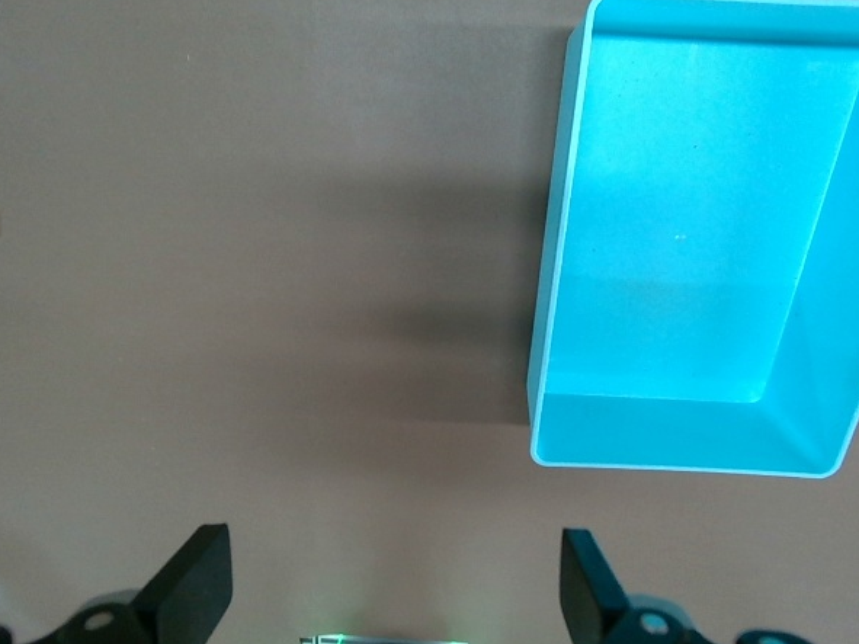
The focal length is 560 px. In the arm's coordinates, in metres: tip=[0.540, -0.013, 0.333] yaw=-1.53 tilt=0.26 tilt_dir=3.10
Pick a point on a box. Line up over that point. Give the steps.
Box: pixel (551, 276)
Where the gripper would land: (429, 265)
Offset right in the image ≈ 0.088 m
Offset up in the image ≈ 0.011 m
Image right, in the arm's axes = (cos(yaw), sin(yaw)) = (cos(-1.53), sin(-1.53)) = (0.041, -0.999)
Image up, in the arm's axes = (-sin(yaw), cos(yaw)) = (0.999, 0.041)
Move = offset right × image right + offset up × image up = 0.088 × (0.041, -0.999) + 0.011 × (0.999, 0.041) = (0.015, -0.087) m
Goal = tip + move = (0.540, -0.013) + (0.015, -0.087) = (0.555, -0.100) m
Length of the move = √(0.015² + (-0.087)²) = 0.088 m
Lined up to begin with (within 0.02 m)? 0.088 ≥ 0.02, so no
